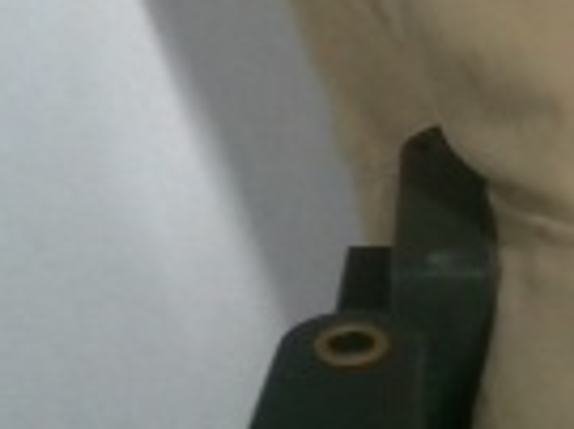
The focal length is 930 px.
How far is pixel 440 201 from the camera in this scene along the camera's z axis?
3.33 inches

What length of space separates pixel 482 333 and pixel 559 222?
12mm

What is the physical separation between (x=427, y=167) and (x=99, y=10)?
0.235 feet

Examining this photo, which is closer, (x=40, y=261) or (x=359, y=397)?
(x=359, y=397)

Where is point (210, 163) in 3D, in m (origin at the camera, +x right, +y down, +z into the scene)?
(-0.010, -0.007, 0.133)

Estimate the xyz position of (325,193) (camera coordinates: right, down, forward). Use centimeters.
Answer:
(0.6, -0.3, 13.1)

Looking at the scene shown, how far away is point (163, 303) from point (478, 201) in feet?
0.18

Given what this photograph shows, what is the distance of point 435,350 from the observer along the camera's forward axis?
0.252ft

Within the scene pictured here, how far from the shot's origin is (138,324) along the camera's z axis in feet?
0.41

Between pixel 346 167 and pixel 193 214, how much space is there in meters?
0.02

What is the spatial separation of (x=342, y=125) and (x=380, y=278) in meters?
0.05

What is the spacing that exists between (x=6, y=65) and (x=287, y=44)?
40 mm

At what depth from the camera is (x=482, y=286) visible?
0.08m

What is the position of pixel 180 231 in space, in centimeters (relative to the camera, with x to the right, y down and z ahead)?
(-1.4, 0.2, 13.0)

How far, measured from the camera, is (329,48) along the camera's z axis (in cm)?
11.3

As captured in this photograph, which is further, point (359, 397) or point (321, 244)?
point (321, 244)

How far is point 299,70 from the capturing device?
0.451 ft

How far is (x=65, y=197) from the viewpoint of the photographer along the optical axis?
0.436 ft

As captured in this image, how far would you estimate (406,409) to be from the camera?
6.4cm

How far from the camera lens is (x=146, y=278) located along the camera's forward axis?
0.13 meters
